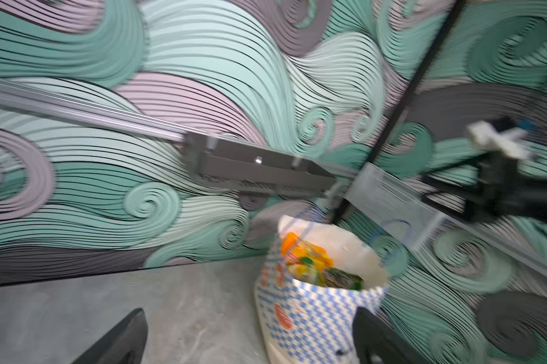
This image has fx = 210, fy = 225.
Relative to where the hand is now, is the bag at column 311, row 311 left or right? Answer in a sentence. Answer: To reach the bag at column 311, row 311, the hand has to go right.
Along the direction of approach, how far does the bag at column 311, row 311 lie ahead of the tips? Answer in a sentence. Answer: Along the gripper's pointing direction, the bag at column 311, row 311 lies ahead of the fingertips by 197 millimeters.
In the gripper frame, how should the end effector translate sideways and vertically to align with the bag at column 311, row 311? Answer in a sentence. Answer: In the end effector's frame, pointing the fingers straight at the bag at column 311, row 311 calls for a shift of 118 millimeters to the right and 269 millimeters down.
